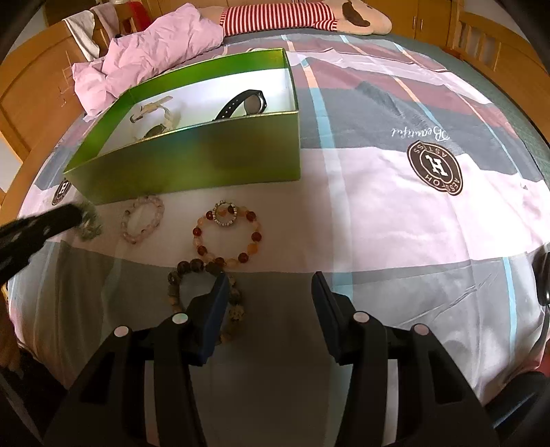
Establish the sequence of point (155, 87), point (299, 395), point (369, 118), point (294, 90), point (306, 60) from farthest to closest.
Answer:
point (306, 60) > point (155, 87) > point (369, 118) > point (294, 90) > point (299, 395)

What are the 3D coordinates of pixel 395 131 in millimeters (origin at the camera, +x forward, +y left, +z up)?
(216, -156, 116)

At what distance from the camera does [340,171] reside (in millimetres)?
191

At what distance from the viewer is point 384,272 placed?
5.54 inches

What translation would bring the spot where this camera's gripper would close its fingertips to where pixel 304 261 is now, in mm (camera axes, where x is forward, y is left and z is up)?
(24, -23, 9)

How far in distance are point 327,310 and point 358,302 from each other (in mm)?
63

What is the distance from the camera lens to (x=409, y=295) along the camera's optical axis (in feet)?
0.422

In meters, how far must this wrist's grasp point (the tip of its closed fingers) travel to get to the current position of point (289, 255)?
0.033

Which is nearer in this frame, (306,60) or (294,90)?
(294,90)

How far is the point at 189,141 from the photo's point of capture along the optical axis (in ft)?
0.478

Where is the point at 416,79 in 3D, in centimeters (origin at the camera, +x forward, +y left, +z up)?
(30.8, -32.6, 32.5)

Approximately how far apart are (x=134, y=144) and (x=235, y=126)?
9.0 cm

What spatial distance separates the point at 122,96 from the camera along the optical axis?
0.241 m

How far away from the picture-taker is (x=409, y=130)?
0.214 meters

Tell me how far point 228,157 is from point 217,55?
0.556m

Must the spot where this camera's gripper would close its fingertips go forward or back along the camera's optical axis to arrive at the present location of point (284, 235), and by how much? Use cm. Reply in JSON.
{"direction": "forward", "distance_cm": 3.7}

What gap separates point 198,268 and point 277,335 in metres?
0.078

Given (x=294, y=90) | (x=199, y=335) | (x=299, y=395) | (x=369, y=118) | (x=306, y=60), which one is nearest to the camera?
(x=199, y=335)

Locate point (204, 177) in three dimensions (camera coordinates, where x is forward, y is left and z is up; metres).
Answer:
(0.185, 0.062, 0.042)

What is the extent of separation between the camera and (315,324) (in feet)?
0.427

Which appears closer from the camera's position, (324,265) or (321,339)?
(321,339)

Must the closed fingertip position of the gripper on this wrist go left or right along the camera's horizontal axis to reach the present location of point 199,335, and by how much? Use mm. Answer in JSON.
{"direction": "left", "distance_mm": 28}

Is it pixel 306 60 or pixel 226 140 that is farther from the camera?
pixel 306 60

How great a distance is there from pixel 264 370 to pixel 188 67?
38.1cm

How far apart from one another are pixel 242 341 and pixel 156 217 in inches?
5.64

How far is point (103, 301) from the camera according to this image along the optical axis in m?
0.150

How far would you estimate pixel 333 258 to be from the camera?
0.152 metres
